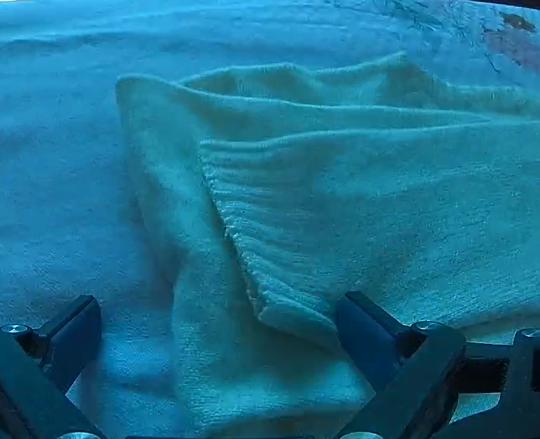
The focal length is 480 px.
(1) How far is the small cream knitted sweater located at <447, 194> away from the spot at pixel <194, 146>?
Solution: Looks like 9.5 cm.
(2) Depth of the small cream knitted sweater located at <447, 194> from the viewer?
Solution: About 16.8 cm from the camera.
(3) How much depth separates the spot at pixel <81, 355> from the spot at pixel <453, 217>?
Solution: I'd say 4.6 cm.
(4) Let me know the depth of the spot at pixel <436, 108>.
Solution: Looks like 22.0 cm.
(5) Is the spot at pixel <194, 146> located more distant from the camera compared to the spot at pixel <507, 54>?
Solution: no
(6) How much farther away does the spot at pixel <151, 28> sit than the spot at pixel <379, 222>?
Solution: Roughly 9.3 cm farther from the camera.
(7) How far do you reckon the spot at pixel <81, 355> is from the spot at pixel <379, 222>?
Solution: Looks like 10.2 cm.
